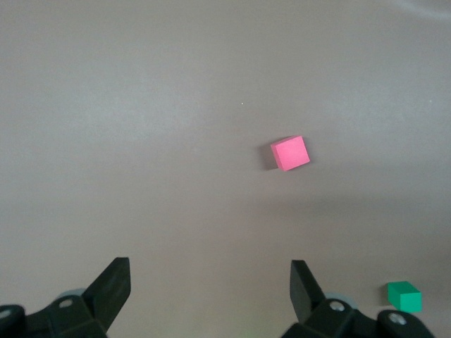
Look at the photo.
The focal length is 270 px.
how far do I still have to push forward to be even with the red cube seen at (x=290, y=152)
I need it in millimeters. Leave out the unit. 420
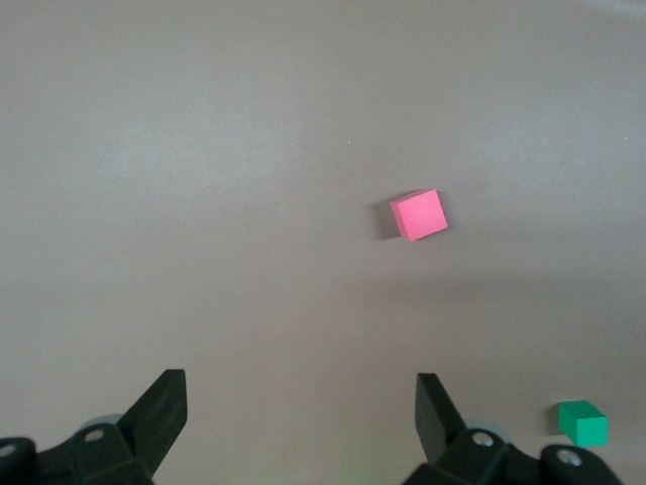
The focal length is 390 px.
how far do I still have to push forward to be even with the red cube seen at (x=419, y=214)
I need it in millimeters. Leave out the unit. 409
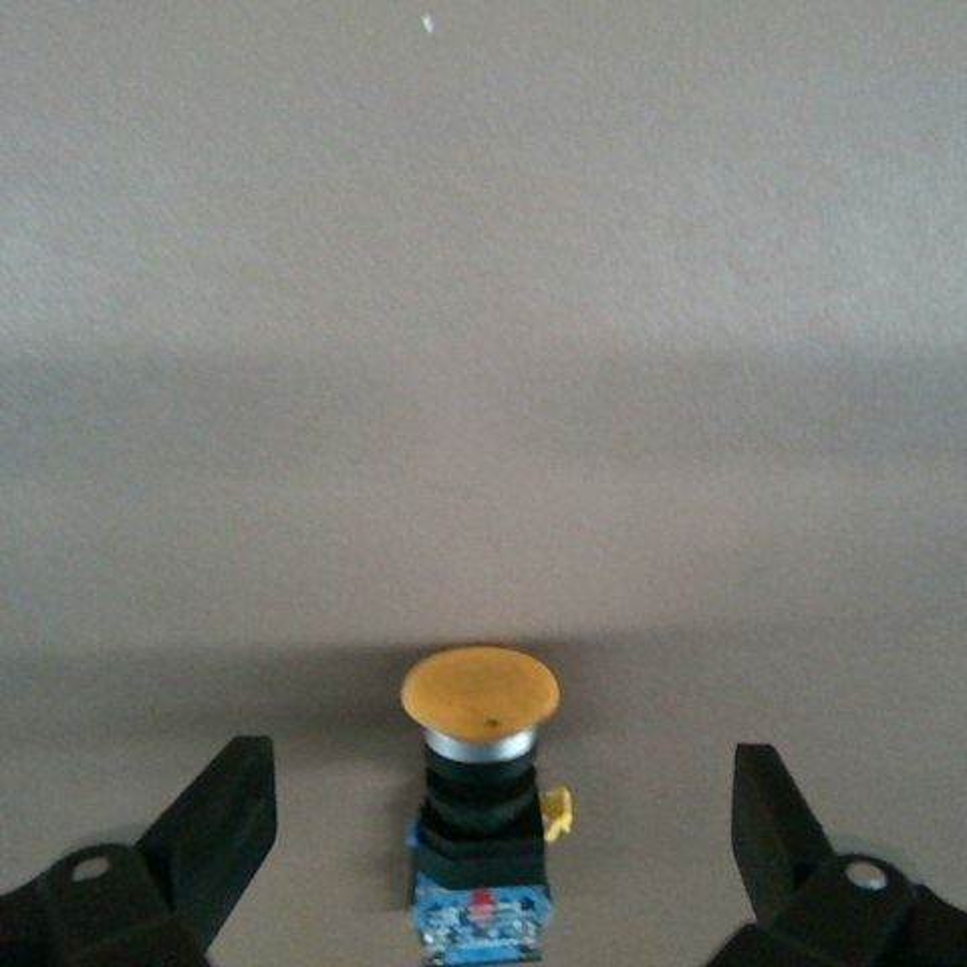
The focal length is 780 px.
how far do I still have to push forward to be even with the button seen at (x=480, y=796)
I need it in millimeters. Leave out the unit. 25
